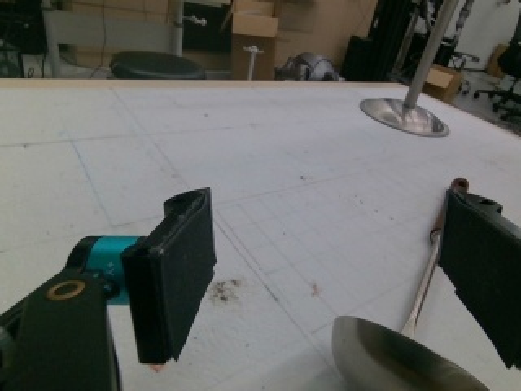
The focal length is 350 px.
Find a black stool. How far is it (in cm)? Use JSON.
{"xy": [139, 65], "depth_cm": 117.7}
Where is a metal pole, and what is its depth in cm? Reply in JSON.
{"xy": [440, 25], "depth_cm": 50.4}
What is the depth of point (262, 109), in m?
0.465
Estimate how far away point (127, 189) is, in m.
0.265
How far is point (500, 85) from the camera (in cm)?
370.1
